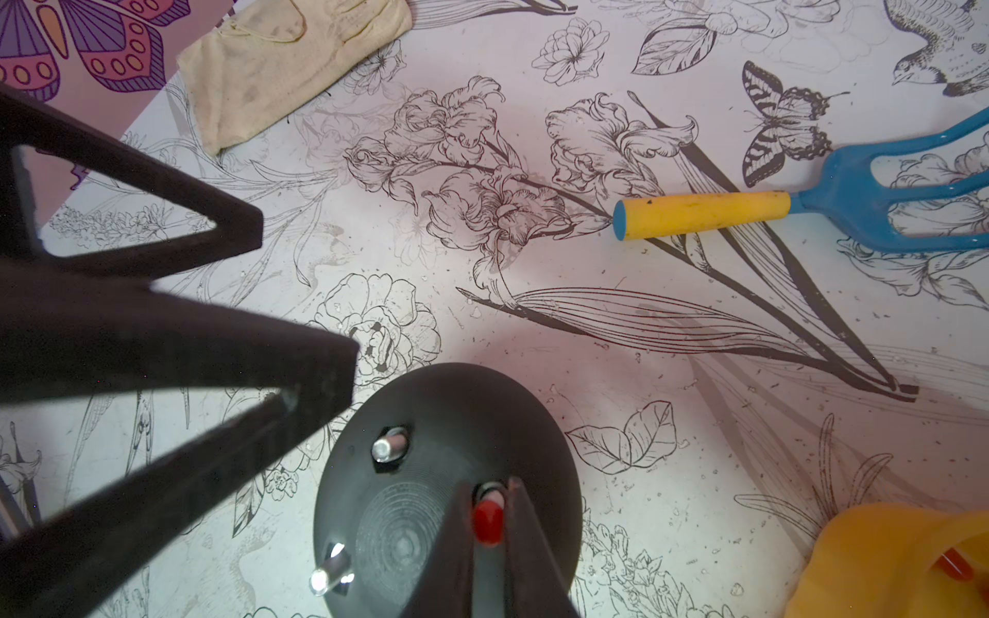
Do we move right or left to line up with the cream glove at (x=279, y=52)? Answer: left
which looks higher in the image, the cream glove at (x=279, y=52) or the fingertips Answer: the cream glove at (x=279, y=52)
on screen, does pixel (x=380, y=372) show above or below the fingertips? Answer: above
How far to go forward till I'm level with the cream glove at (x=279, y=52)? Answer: approx. 13.2 inches
